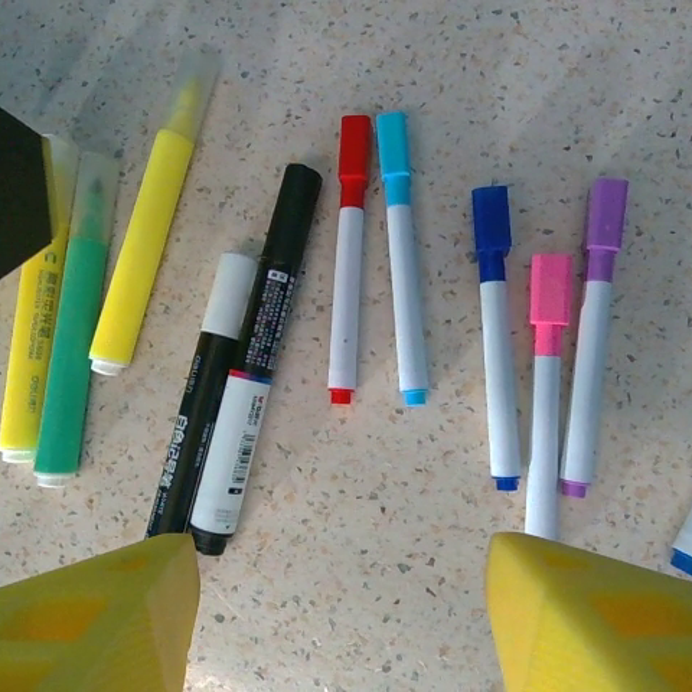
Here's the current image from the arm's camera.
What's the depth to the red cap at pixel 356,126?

Maybe 20.8cm.

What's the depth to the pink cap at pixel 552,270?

Maybe 19.0cm.

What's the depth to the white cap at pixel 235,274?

Maybe 20.9cm.

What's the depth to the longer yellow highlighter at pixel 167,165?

Maybe 22.1cm.

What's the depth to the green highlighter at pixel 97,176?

Maybe 23.1cm.

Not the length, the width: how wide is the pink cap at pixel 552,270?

1.3cm

